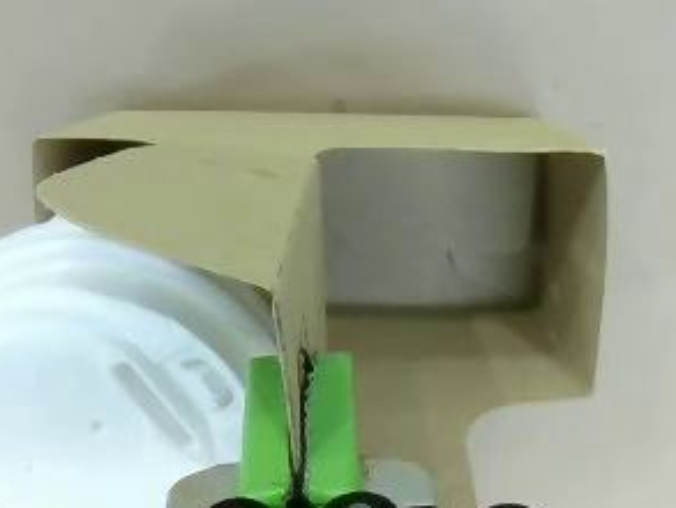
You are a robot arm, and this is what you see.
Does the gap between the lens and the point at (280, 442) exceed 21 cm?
nope
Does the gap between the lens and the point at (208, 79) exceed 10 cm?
yep
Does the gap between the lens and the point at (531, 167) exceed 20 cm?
yep
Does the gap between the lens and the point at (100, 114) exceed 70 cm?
nope
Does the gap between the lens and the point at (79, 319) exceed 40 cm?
nope
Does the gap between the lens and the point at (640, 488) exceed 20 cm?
yep
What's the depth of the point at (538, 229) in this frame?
around 34.0 cm
